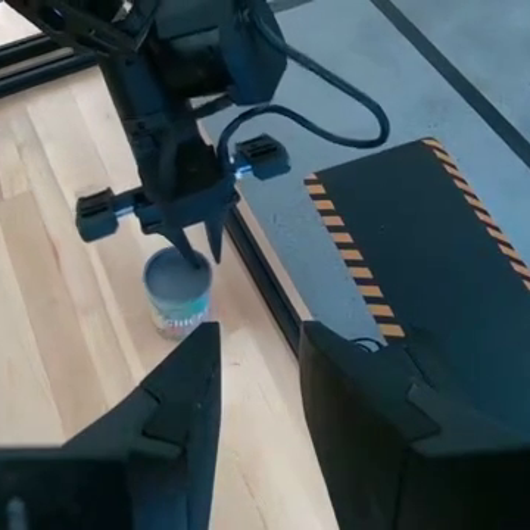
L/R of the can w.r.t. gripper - left
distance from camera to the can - 44.0 centimetres
